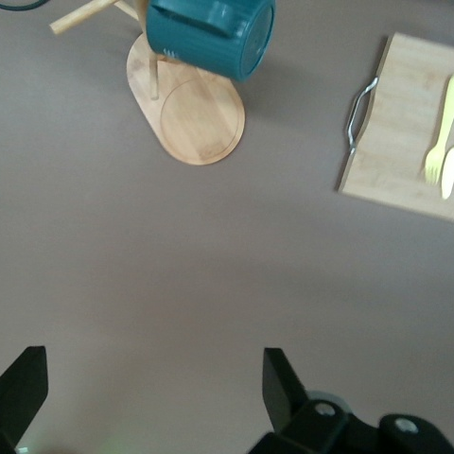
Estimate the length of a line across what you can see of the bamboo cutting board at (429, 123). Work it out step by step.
True size ~ 24.1 cm
Opposite edges: (407, 209), (449, 48)
Size in the image = sqrt((449 - 407)**2 + (209 - 48)**2) = 166 px
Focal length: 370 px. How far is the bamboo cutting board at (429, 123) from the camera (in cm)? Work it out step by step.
Depth = focal length * true size / size in the image = 370 * 24.1 / 166 = 53.7 cm
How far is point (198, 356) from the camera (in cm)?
65.4
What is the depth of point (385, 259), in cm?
61.5
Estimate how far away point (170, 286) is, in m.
0.63
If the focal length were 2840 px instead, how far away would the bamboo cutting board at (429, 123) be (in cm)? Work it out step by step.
Depth = focal length * true size / size in the image = 2840 * 24.1 / 166 = 412.3 cm
